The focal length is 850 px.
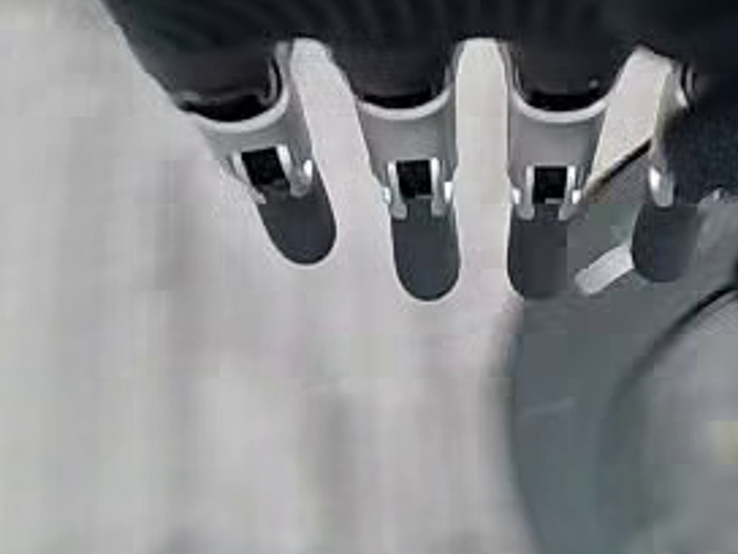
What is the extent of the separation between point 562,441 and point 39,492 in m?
0.386

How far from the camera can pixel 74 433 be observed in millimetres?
625

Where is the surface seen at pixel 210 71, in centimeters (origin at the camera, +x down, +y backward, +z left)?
(-2.9, -13.3, 2.2)

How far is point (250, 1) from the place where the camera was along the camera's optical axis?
9.0 centimetres

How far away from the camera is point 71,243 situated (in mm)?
690

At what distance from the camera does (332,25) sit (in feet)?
0.294

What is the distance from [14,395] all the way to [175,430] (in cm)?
10.7

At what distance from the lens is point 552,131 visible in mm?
138

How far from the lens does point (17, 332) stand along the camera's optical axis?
64.1 cm

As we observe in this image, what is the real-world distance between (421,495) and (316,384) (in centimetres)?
13.2

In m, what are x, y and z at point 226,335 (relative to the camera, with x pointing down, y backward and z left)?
(0.049, -0.709, 0.111)

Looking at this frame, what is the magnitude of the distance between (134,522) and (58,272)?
19.4cm

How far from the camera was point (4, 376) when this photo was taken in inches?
24.58

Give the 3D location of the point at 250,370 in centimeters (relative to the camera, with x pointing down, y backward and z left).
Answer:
(7.7, -70.5, 9.2)

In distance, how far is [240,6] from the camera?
0.092 m

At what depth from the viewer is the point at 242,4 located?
0.297 feet
